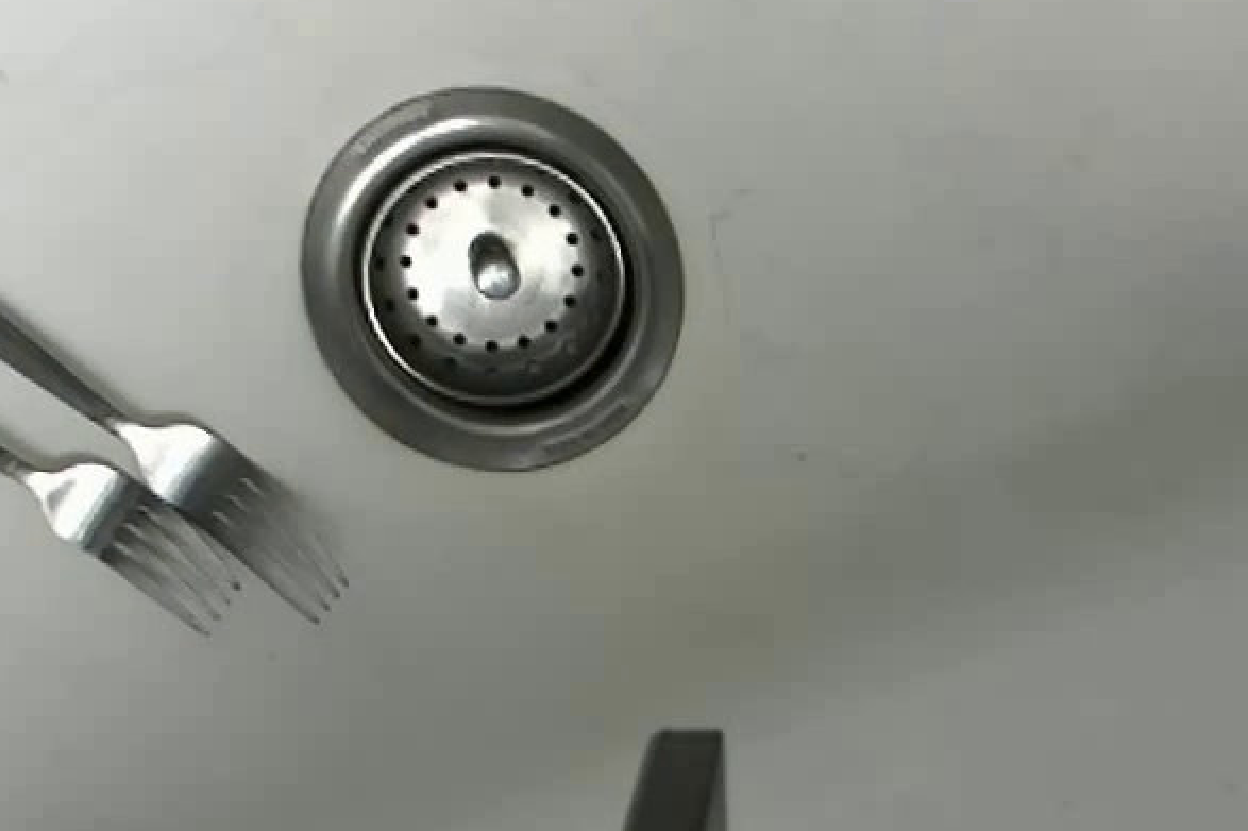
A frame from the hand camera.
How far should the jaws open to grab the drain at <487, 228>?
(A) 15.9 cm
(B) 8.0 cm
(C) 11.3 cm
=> (C)
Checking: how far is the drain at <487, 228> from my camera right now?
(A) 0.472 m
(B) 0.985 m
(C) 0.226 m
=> (A)
